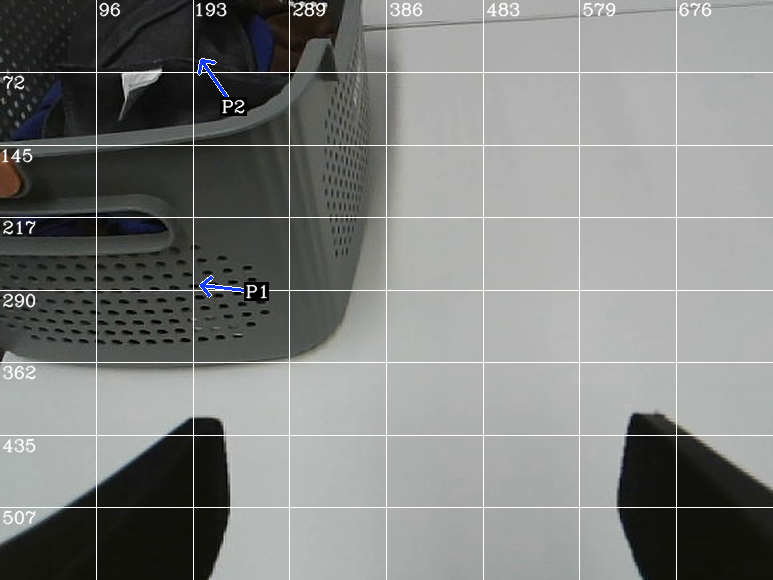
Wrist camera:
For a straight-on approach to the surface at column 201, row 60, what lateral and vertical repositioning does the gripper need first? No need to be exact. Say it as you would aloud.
Left by one hundred thirty-six millimetres, up by sixty millimetres

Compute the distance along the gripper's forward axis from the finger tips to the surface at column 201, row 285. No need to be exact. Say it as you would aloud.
Two hundred thirty-two millimetres

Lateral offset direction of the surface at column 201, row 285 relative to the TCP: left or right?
Left

